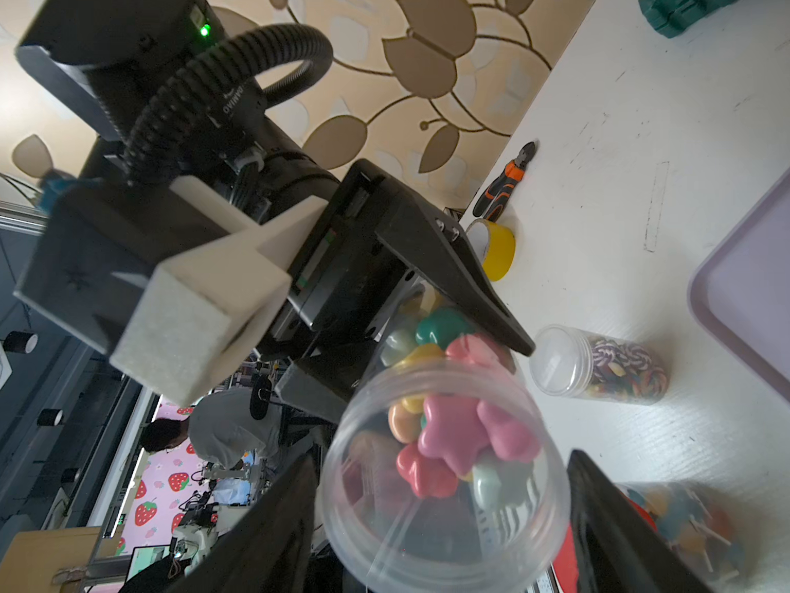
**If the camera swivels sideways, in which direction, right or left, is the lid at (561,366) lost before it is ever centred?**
left

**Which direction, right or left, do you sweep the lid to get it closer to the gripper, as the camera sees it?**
left

